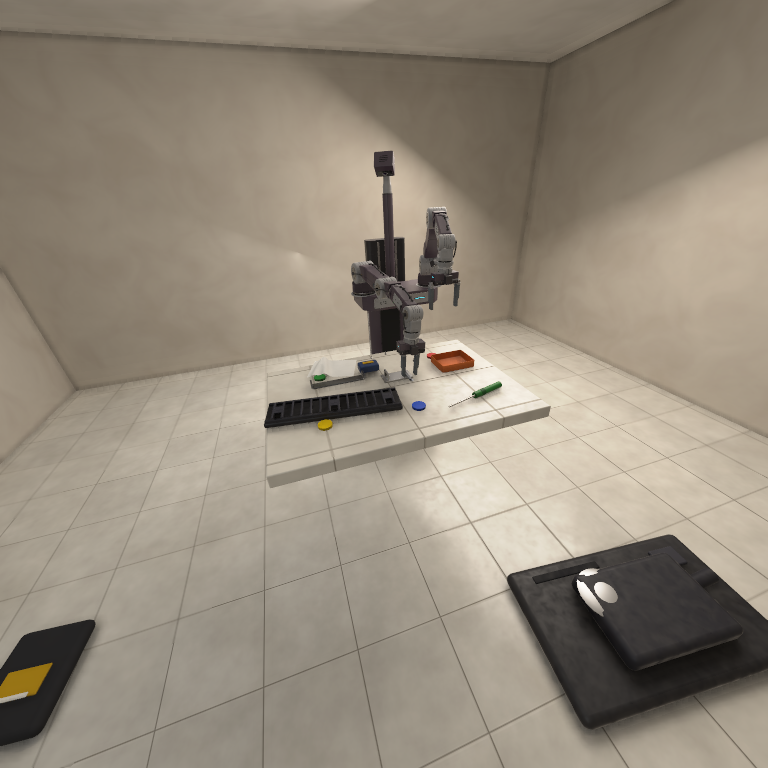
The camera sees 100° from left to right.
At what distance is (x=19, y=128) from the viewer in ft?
7.338

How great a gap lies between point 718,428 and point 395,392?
7.970 ft

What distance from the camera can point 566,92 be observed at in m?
2.935

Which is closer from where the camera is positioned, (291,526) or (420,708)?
(420,708)

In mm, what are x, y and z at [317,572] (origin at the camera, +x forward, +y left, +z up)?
(1465, 303, -860)

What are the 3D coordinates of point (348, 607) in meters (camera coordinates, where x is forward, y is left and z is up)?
(1.333, 0.147, -0.928)

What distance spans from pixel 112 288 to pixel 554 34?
13.634ft

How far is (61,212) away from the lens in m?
2.496

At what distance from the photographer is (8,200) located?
238.1 centimetres

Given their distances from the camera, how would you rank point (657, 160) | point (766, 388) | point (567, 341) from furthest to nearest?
point (567, 341) > point (657, 160) > point (766, 388)

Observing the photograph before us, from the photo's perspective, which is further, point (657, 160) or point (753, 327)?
point (657, 160)

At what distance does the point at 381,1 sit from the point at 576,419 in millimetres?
2972

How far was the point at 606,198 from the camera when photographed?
277.2cm

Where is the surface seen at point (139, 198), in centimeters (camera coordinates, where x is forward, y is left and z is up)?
(259.6, 197.6, 149.9)

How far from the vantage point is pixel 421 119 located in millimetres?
2927

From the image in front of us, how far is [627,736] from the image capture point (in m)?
0.983

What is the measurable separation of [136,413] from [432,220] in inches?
110.35

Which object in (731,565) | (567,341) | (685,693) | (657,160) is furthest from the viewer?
(567,341)

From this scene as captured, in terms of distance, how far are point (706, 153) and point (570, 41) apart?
1503 mm

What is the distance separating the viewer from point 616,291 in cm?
284.4

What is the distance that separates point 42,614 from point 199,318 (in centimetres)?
242.4

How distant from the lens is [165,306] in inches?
118.17

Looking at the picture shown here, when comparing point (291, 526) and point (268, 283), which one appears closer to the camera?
point (291, 526)
